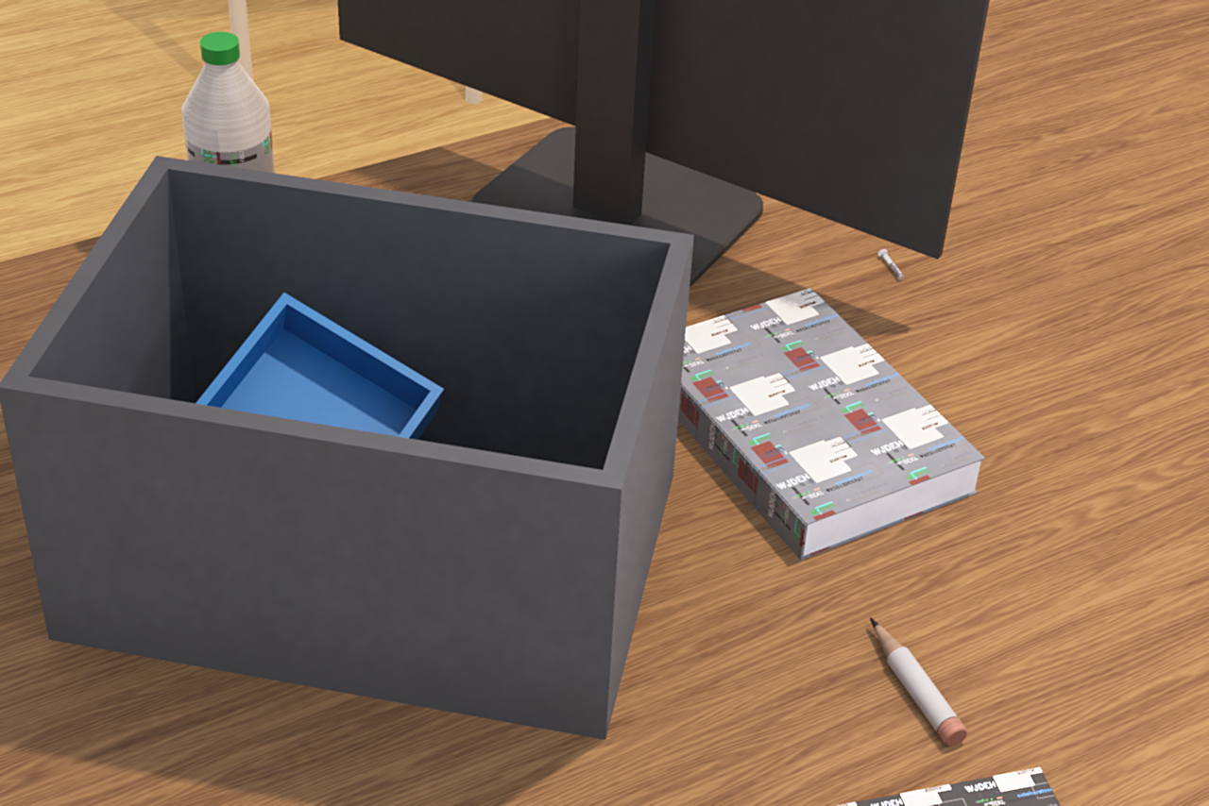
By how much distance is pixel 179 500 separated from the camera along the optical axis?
120.6cm

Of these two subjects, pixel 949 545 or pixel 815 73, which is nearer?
pixel 949 545

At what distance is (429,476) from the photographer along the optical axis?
1152mm

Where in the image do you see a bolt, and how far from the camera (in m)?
(889, 261), 1.677 m

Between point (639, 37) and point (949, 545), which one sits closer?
point (949, 545)

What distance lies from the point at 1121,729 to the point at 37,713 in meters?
0.706

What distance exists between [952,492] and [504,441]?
1.092ft

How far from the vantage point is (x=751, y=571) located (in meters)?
1.393

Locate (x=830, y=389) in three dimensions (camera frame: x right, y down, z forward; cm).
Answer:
(17.2, -1.0, 149.7)

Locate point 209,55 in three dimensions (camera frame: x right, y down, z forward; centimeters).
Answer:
(-30.7, -27.0, 152.7)

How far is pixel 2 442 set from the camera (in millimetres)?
1465

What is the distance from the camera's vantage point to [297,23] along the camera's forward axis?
3.511 m

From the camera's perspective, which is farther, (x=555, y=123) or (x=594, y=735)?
(x=555, y=123)

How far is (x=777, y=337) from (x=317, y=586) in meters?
0.474

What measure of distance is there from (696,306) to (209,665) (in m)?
0.534

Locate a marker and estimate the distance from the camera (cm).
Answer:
[921,689], 129.4 cm

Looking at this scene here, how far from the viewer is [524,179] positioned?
174.3cm

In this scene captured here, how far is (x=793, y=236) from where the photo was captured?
1.711 metres

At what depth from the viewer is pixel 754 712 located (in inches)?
50.92
